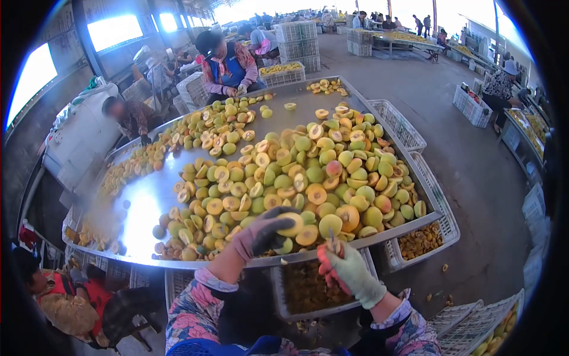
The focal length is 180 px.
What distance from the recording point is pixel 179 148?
39.55 inches

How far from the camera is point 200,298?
0.271 meters

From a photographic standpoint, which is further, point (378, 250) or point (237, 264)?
point (378, 250)

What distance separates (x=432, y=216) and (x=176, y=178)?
113.1cm

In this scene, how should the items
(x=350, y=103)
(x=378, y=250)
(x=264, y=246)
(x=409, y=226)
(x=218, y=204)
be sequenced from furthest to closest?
(x=350, y=103) > (x=378, y=250) > (x=218, y=204) > (x=409, y=226) > (x=264, y=246)

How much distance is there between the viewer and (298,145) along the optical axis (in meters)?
0.664

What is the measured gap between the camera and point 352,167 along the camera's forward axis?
22.12 inches

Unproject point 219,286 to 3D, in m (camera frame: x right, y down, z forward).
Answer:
(-0.118, 0.214, 0.292)

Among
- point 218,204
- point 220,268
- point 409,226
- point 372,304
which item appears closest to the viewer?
point 372,304

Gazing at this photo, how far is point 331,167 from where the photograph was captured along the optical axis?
57.1cm

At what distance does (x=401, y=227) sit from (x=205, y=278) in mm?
501

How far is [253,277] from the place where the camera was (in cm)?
74.4

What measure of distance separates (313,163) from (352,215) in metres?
0.264

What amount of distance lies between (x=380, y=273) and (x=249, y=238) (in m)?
0.766

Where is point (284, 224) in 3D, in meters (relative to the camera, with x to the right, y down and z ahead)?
(0.009, 0.096, 0.356)

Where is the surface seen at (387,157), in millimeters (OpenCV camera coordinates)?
(361, -63, 537)

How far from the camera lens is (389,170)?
521mm

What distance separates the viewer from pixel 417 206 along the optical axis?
0.440 meters

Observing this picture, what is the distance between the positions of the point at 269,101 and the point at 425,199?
1015mm

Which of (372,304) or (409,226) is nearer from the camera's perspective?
(372,304)

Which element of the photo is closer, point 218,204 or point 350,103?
point 218,204

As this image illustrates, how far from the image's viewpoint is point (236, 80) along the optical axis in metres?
1.216

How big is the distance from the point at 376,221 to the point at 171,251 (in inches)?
27.10
